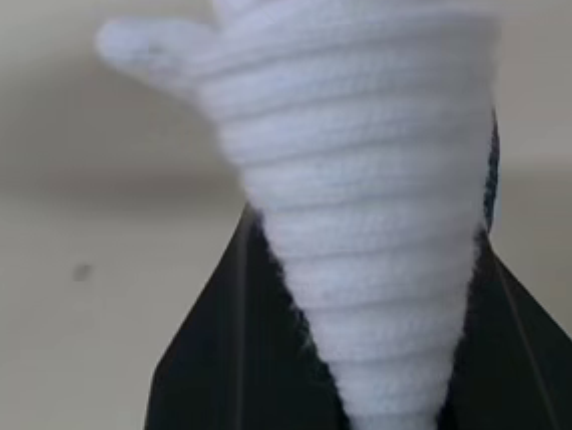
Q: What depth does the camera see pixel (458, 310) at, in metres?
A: Approximately 0.064 m
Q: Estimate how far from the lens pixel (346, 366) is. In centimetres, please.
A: Approximately 6.2 cm
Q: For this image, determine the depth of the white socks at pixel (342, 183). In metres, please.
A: Approximately 0.060 m
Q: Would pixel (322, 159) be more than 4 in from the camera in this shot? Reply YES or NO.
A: NO
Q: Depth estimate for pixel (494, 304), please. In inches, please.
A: Approximately 2.7 in
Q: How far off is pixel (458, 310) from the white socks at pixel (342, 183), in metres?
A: Approximately 0.014 m
